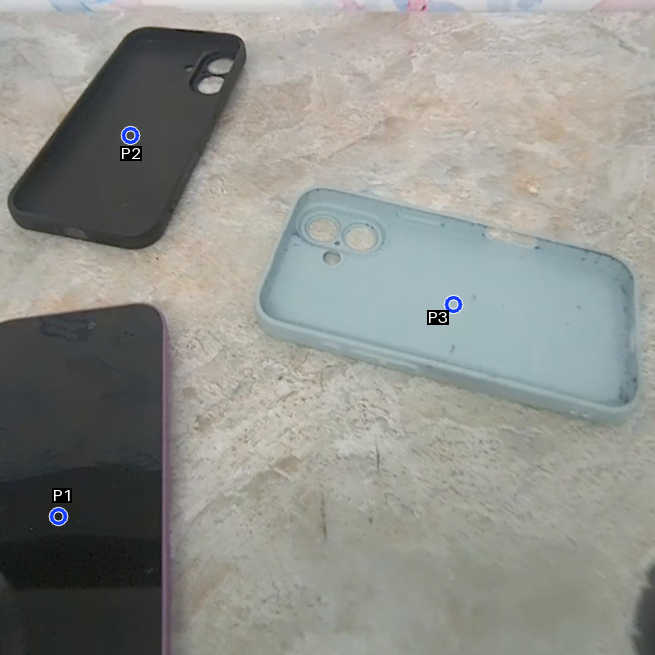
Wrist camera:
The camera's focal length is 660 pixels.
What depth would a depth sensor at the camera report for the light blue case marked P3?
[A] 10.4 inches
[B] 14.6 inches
A
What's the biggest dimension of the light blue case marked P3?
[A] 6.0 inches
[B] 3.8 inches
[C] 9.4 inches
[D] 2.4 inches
A
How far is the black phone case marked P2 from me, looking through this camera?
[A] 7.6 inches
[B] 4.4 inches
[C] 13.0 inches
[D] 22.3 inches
C
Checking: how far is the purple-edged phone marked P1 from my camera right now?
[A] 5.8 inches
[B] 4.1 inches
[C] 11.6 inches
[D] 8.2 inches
D
